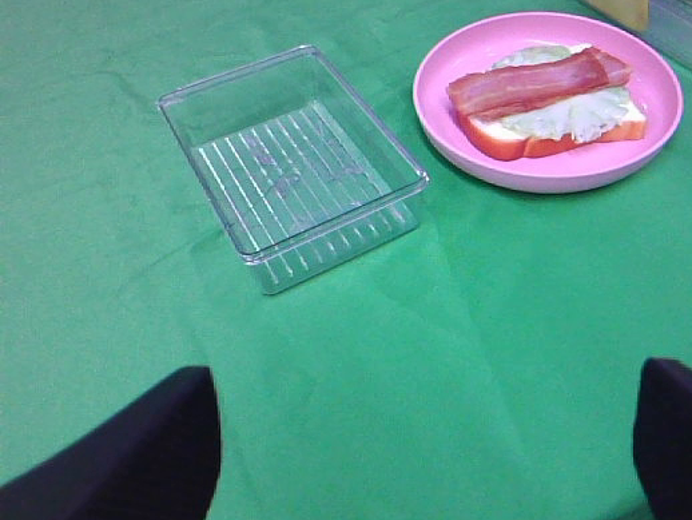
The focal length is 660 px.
### How far from the tips of my gripper is the sandwich at (553, 98) (inches)?
17 inches

### Identify whether the bacon at (494, 94) is left or right of the gripper in the image.
Right

### Approach-axis distance from fingertips to the bacon at (494, 94), please. Measure in inches.
17 inches

